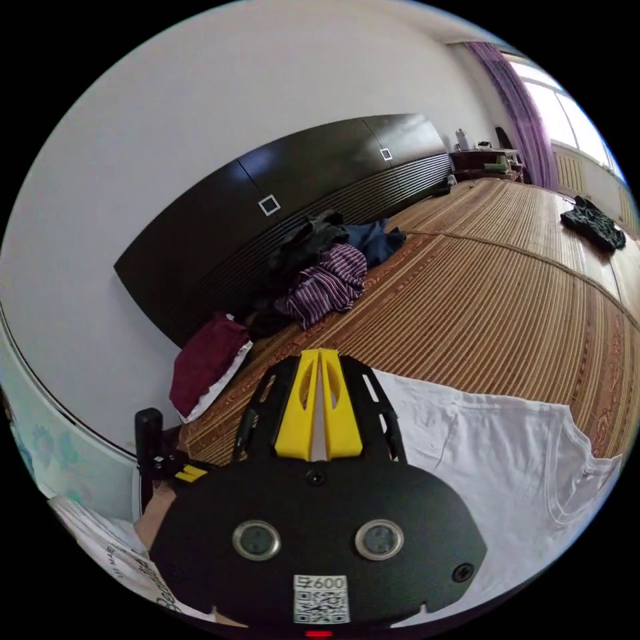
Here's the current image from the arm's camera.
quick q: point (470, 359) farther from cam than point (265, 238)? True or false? false
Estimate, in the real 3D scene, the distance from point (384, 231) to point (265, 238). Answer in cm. About 61.5 centimetres apart.
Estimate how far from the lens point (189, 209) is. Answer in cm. Roughly 68.2 centimetres from the viewpoint.
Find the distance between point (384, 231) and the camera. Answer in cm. The camera is 87.3 centimetres from point (384, 231).
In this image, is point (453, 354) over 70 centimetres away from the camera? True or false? false
